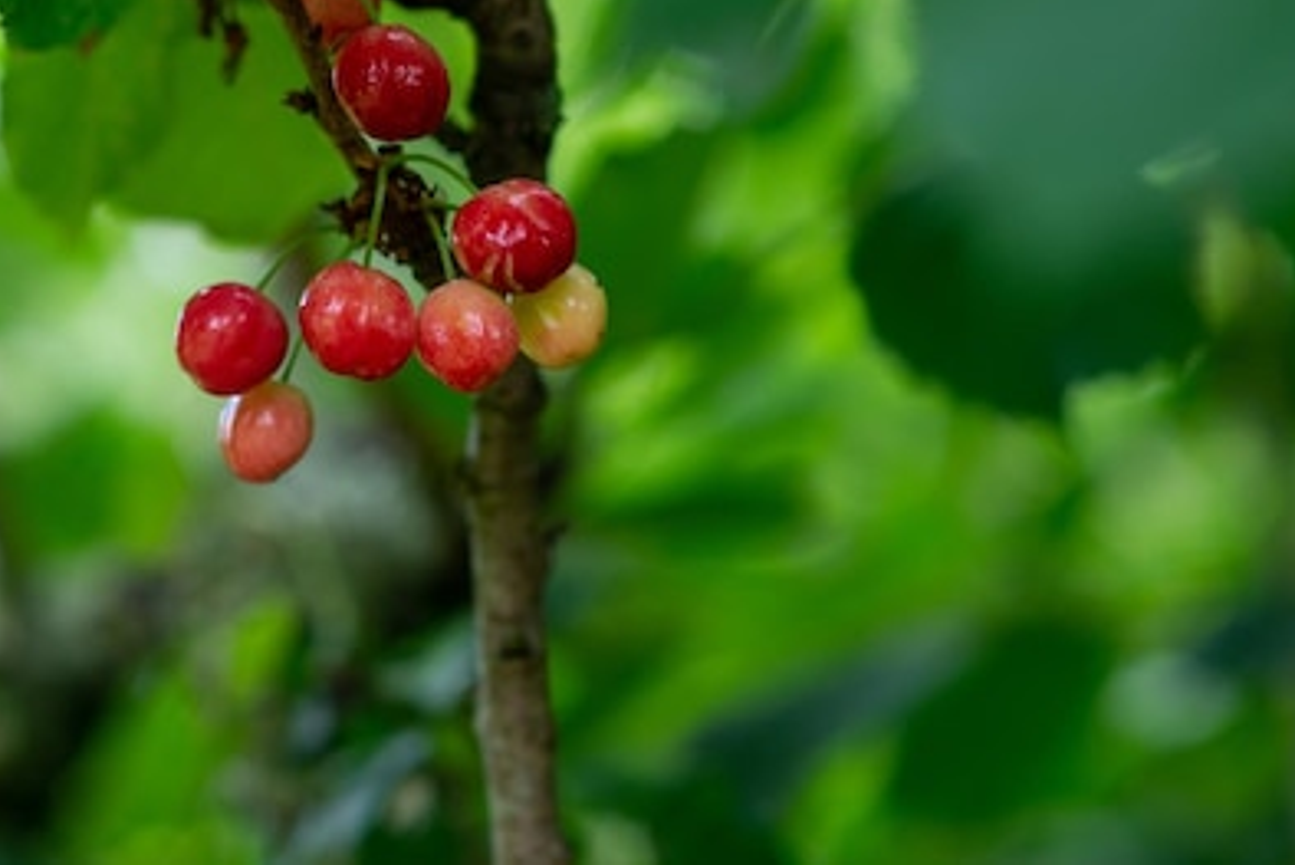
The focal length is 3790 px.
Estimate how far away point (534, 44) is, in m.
0.680
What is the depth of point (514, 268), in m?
0.594
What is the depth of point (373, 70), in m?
0.606
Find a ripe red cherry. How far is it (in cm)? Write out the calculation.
Position in the image: (514, 235)
Edge pixels: (451, 241), (576, 231)
Apparent size = √((576 − 451)² + (241 − 231)²) = 125 px
Actual size ≈ 2.0 cm
Distance = focal length × actual size / apparent size = 3790 × 2.0 / 125 = 60.6 cm
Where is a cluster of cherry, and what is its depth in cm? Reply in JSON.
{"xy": [363, 297], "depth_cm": 60.4}
